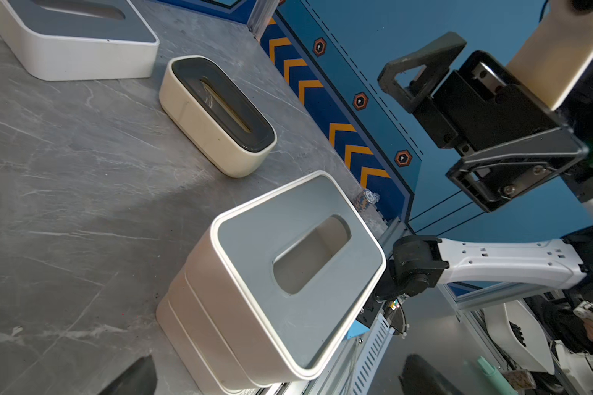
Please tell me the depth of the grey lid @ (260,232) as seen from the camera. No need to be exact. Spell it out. Twenty centimetres
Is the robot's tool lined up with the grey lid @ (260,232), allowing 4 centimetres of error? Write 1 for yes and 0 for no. 1
